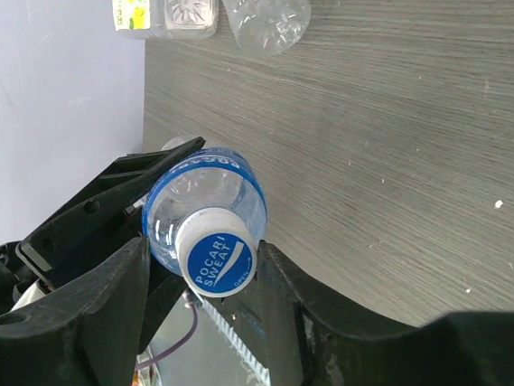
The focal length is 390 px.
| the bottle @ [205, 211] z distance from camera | 152 mm. |
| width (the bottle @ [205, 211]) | 60 mm. |
